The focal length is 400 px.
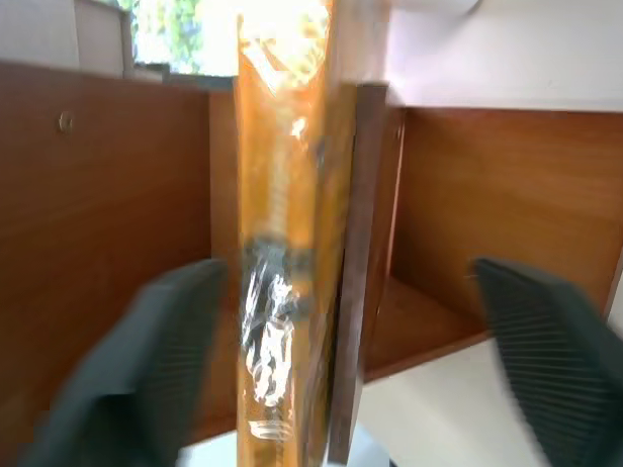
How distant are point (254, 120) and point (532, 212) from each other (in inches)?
9.49

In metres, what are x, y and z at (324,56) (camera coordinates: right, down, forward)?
(0.003, -0.037, 0.083)

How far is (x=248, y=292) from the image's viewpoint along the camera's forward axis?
0.094 m

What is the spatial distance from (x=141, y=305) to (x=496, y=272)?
78 millimetres

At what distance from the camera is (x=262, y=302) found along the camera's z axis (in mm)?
94

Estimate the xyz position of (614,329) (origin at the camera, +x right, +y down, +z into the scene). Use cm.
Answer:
(5.2, 1.6, 6.8)

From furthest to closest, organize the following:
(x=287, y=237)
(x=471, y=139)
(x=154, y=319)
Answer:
(x=471, y=139) → (x=287, y=237) → (x=154, y=319)

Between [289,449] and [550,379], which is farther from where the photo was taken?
[289,449]

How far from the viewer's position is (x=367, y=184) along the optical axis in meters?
0.124

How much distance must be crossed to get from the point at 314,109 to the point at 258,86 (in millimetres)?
13

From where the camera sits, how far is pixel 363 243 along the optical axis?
129mm

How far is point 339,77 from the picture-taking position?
9.5 centimetres

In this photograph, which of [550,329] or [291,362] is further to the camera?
[291,362]

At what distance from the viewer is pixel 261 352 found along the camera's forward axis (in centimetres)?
9.8

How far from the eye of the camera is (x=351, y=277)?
0.131 meters

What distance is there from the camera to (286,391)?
0.335 ft

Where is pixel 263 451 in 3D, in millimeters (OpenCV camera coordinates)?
(-13, 58, 105)

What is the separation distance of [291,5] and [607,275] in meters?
0.244

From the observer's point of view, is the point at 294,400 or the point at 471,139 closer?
the point at 294,400

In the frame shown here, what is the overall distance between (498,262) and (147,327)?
79 millimetres

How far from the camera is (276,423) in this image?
10.4 cm

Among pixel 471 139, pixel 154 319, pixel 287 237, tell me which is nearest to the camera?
pixel 154 319

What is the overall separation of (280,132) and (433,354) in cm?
19.6
